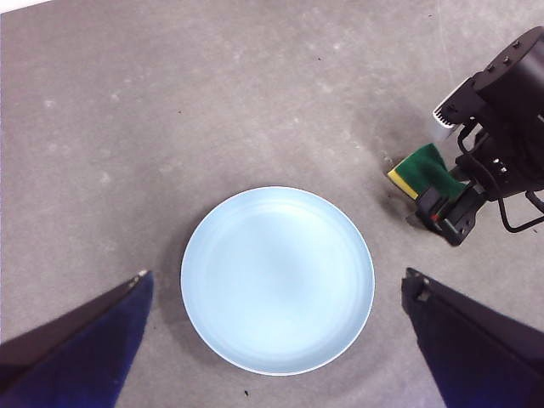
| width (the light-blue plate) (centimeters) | 20 |
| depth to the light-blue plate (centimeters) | 43 |
